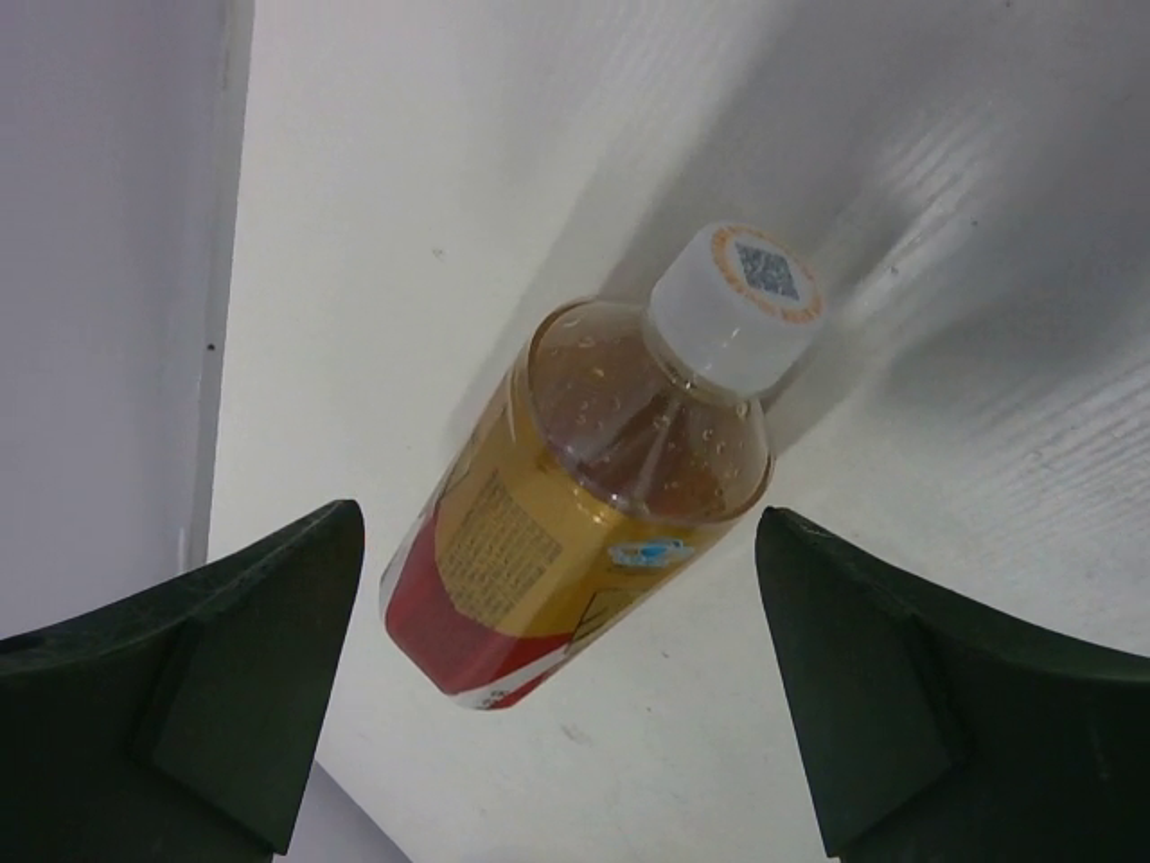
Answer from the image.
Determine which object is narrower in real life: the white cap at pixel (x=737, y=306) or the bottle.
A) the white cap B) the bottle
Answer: A)
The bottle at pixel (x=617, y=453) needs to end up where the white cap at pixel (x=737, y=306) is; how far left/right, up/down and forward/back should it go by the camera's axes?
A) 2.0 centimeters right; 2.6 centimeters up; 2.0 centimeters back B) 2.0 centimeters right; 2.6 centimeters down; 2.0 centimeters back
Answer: A)
